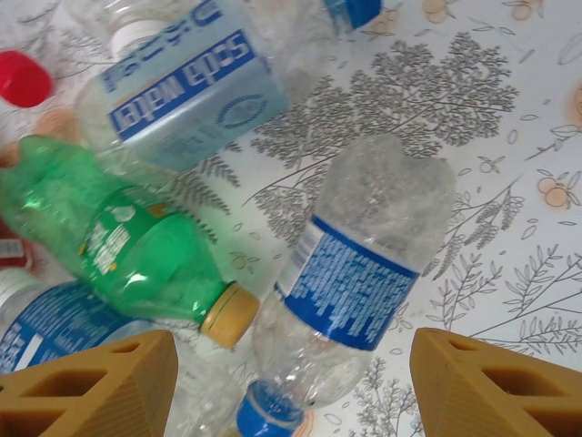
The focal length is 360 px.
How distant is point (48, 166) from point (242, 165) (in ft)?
0.341

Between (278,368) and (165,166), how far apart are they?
11.9 centimetres

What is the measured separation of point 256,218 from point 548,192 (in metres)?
0.157

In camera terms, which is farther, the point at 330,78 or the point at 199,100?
the point at 330,78

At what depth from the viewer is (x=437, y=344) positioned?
80mm

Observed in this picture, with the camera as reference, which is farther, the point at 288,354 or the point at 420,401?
the point at 288,354

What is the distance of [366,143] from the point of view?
0.158m

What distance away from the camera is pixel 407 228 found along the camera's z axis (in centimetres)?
14.7

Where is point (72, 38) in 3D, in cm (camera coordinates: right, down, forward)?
(-15.2, -12.4, 24.6)

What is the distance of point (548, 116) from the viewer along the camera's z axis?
0.183 m

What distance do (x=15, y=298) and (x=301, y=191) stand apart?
0.572 ft

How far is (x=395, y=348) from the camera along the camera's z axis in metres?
0.198

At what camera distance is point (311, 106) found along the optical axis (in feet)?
0.687

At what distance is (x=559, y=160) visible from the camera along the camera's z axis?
0.595ft

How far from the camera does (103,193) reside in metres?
0.182

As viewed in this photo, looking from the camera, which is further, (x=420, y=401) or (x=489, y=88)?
(x=489, y=88)

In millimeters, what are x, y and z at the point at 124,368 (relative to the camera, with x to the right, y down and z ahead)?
(-33, 30, 71)

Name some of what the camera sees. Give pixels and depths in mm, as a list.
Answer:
- green bottle (136,241): 170 mm
- table (509,182): 186 mm
